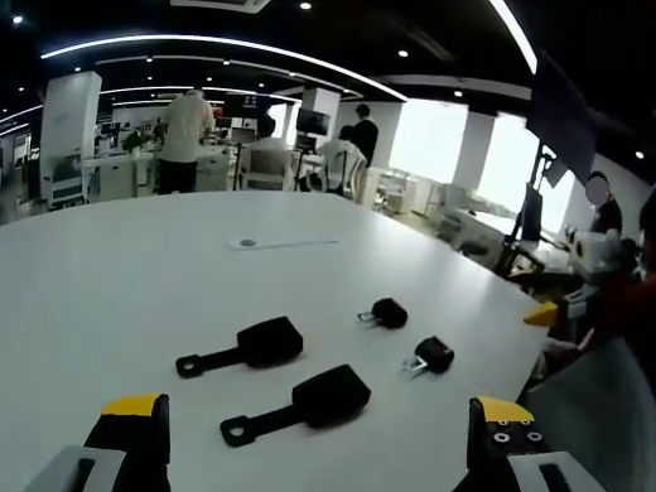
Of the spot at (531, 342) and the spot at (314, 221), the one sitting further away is the spot at (314, 221).
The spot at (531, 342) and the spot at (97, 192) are 364cm apart.
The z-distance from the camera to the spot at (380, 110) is 525cm.
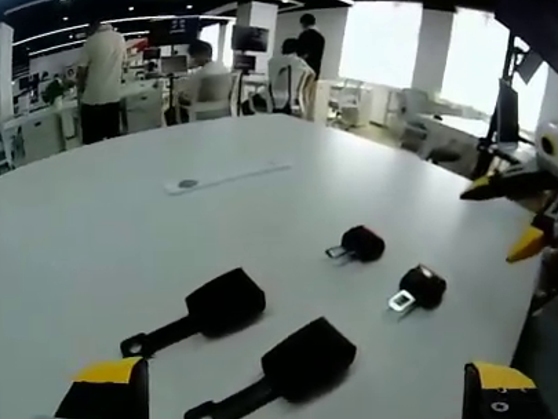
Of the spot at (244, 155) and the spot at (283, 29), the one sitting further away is the spot at (283, 29).
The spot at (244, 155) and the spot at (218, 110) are 205cm apart.
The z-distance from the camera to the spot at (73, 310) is 27cm.
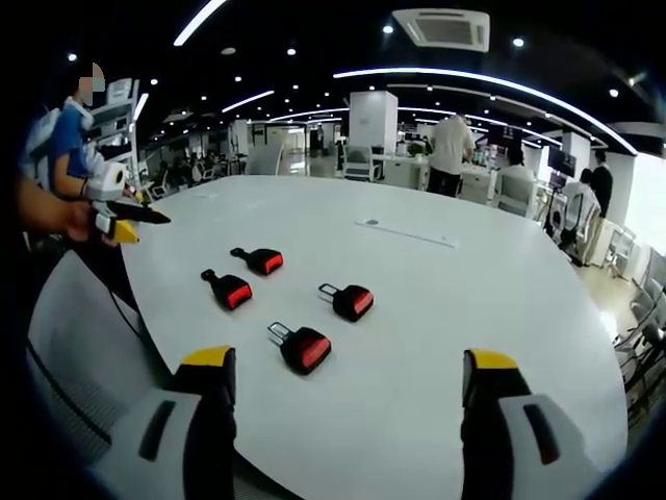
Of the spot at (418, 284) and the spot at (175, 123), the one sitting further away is the spot at (175, 123).
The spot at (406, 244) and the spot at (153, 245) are 78cm apart.
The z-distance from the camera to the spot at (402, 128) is 575cm.
